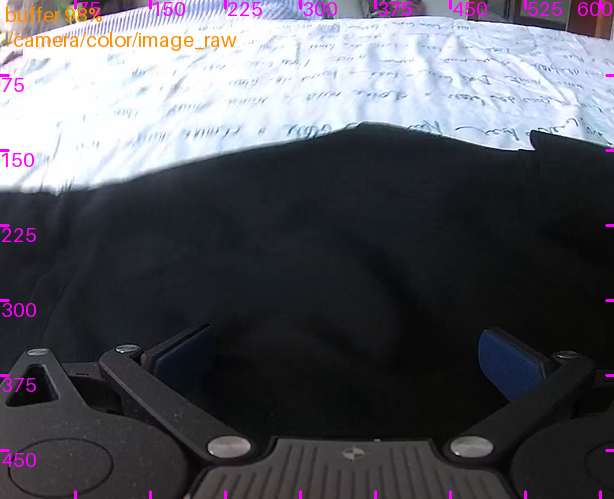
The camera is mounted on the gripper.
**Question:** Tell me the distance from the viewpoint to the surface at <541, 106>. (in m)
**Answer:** 0.317

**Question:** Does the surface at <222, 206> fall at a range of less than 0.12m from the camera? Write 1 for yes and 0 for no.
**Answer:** 0

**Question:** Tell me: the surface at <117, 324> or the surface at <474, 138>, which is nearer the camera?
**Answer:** surface at <117, 324>

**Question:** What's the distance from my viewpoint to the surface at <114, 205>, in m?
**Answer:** 0.221

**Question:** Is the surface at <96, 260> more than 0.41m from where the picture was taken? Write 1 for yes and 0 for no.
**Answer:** 0

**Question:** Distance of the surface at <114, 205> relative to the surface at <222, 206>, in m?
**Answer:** 0.067

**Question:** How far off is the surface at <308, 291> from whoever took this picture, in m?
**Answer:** 0.169

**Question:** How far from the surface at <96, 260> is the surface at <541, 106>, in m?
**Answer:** 0.368

